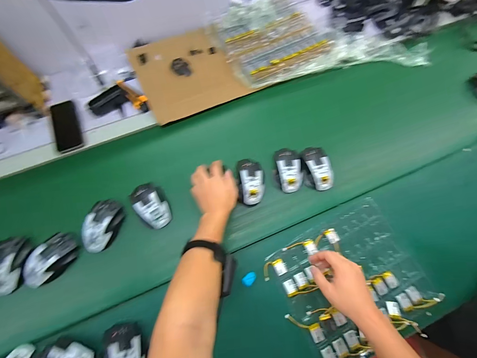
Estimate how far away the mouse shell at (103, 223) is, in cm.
55.2
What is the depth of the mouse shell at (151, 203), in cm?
57.0
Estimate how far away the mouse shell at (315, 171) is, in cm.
60.2
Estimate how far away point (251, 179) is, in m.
0.55
